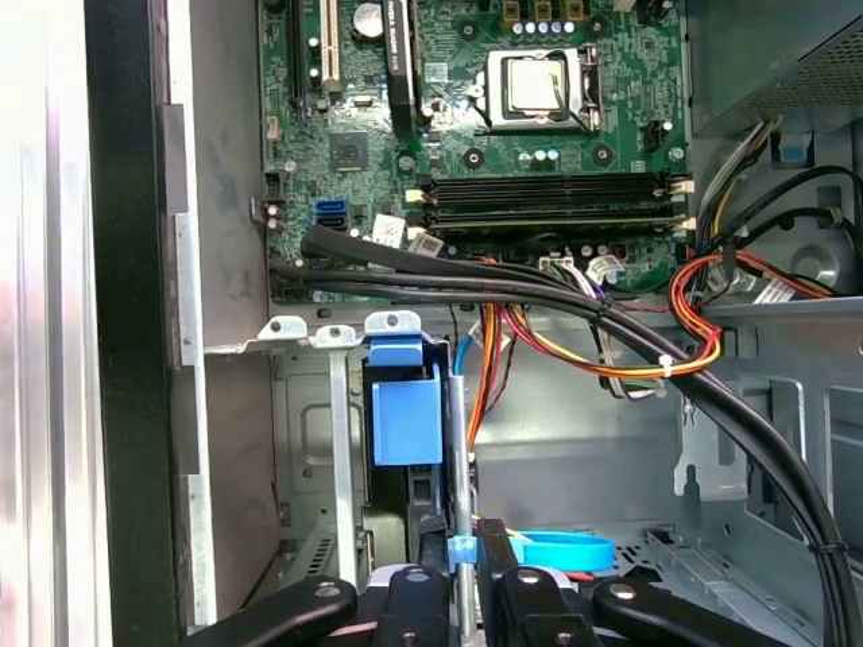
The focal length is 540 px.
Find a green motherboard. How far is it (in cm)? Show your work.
Location: (333, 147)
Endpoints: (264, 131), (682, 114)
Size in pixels = sqrt((682 - 264)^2 + (131 - 114)^2) = 418 px
Actual size ≈ 24.3 cm
Distance from the camera = focal length * actual size / size in pixels = 540 * 24.3 / 418 = 31.4 cm
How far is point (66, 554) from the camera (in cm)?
32.1
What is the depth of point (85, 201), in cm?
32.1
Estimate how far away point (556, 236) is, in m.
0.275
